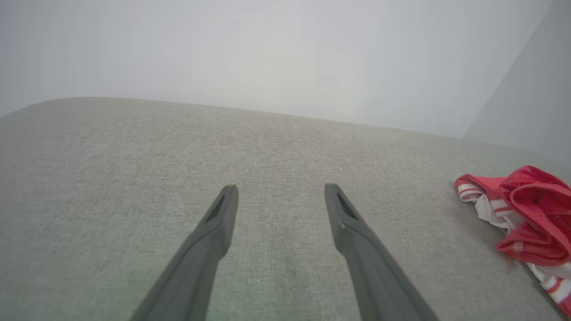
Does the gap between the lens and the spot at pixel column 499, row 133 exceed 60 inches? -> No.
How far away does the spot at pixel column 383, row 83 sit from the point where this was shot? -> 550 millimeters or so.
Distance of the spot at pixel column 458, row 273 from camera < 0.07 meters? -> No.
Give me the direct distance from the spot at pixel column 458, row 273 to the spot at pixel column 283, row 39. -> About 476 millimeters.
